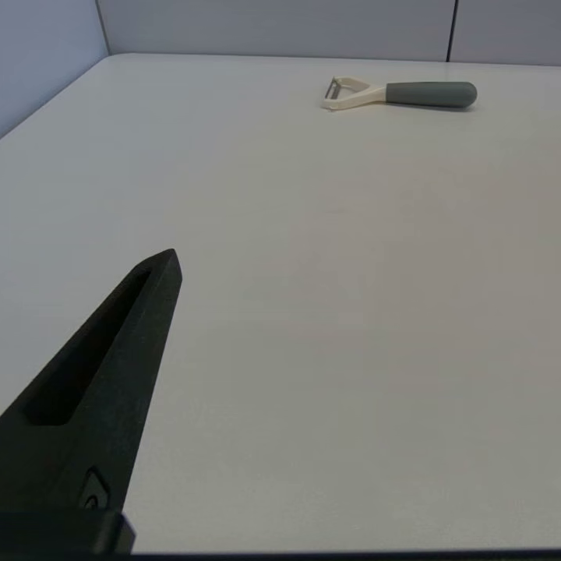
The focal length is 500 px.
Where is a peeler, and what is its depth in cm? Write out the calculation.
Location: (429, 94)
Opposite edges: (326, 93), (476, 93)
Size in pixels = 476 - 326 = 150 px
Actual size: about 14.4 cm
Distance from the camera = focal length * actual size / size in pixels = 500 * 14.4 / 150 = 48.0 cm
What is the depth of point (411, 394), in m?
0.228
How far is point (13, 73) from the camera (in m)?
0.433
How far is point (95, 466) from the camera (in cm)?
7.4
